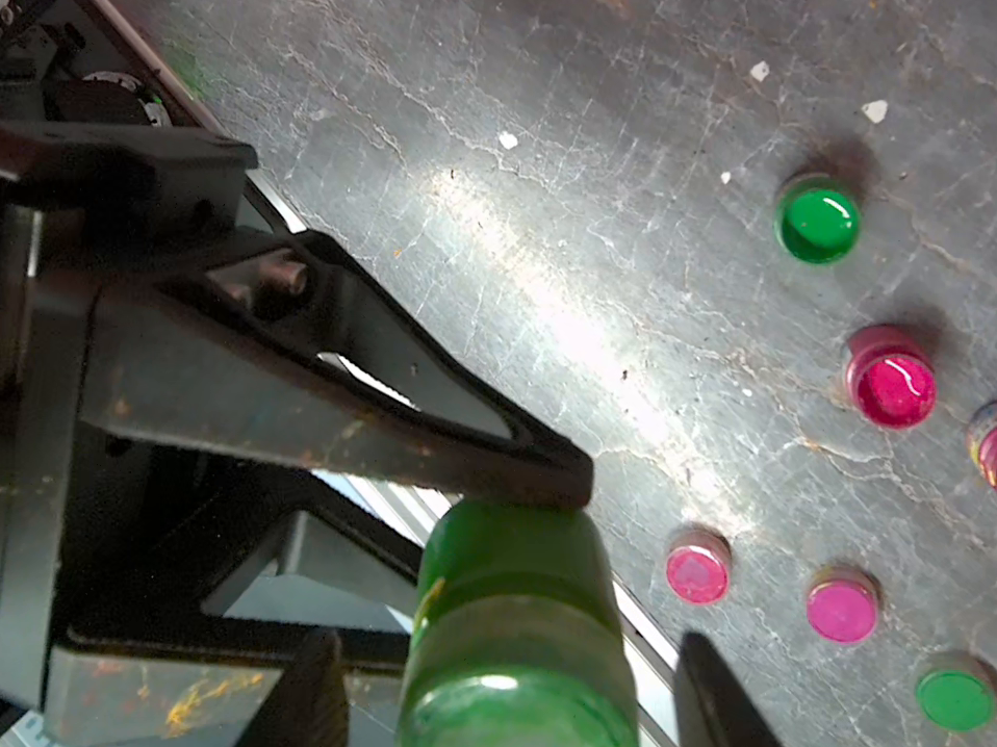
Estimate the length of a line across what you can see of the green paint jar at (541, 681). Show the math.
Actual size ~ 3.1 cm
Opposite edges: (407, 666), (635, 693)
Apparent size = sqrt((635 - 407)**2 + (693 - 666)**2) = 230 px
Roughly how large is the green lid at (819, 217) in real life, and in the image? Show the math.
Actual size ~ 3.2 cm
Opposite edges: (819, 176), (819, 263)
Apparent size = 263 - 176 = 87 px
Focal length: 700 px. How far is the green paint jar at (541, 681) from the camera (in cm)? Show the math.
Depth = focal length * actual size / apparent size = 700 * 3.1 / 230 = 9.4 cm
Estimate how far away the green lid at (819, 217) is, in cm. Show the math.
Depth = focal length * actual size / apparent size = 700 * 3.2 / 87 = 25.7 cm
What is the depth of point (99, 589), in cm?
11.7
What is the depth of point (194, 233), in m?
0.13
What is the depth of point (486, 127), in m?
0.34
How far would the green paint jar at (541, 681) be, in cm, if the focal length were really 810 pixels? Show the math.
Depth = focal length * actual size / apparent size = 810 * 3.1 / 230 = 10.9 cm
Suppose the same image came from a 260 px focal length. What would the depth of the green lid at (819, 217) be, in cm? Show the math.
Depth = focal length * actual size / apparent size = 260 * 3.2 / 87 = 9.6 cm
